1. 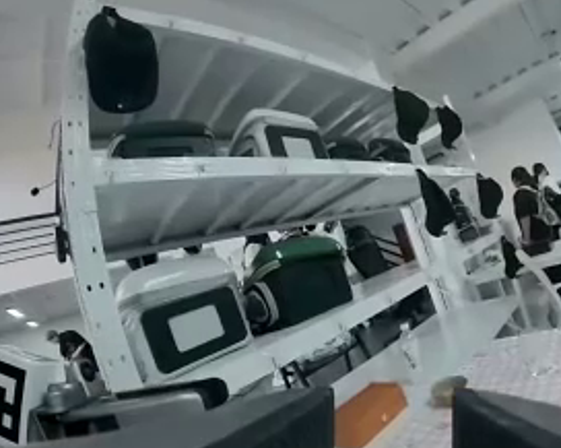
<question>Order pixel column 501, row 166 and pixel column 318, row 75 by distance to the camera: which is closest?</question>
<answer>Should be pixel column 318, row 75.</answer>
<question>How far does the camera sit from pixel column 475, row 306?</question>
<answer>Estimated at 168.7 cm.</answer>
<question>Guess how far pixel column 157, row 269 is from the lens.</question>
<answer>That's 74.7 cm.</answer>
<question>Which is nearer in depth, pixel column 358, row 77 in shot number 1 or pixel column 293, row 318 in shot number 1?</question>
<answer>Looks like pixel column 293, row 318 in shot number 1.</answer>
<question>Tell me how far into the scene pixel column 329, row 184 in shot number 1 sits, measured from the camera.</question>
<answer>About 115.1 cm.</answer>
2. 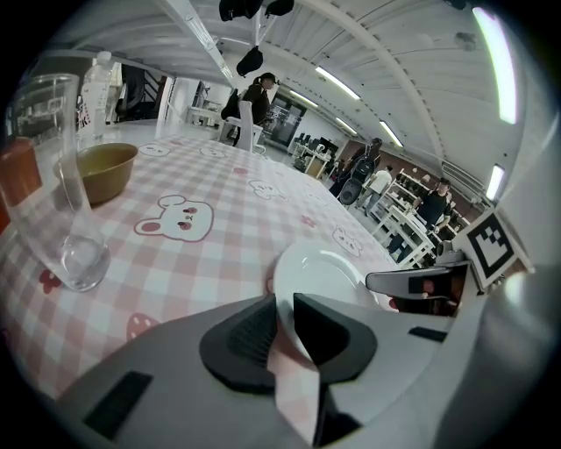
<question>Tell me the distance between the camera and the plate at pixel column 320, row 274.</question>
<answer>Around 14.9 cm.</answer>
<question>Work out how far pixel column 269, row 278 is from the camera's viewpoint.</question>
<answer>Its depth is about 12.9 cm.</answer>
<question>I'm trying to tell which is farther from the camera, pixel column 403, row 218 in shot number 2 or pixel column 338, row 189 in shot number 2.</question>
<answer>Looks like pixel column 338, row 189 in shot number 2.</answer>
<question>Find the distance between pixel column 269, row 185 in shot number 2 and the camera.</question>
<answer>It's 31.2 cm away.</answer>
